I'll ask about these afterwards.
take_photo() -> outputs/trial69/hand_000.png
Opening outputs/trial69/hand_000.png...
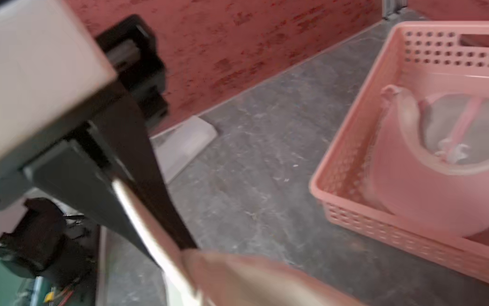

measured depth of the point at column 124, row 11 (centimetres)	59
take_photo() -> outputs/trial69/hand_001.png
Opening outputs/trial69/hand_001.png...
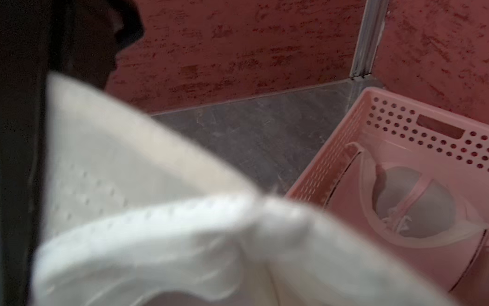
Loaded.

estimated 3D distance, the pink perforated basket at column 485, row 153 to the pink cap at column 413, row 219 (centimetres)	16
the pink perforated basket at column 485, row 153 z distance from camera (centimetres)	47
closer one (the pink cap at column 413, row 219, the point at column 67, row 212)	point at column 67, row 212
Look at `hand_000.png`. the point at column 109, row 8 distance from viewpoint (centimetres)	58
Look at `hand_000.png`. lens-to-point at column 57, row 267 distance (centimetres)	46
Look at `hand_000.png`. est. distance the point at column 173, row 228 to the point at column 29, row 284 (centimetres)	51
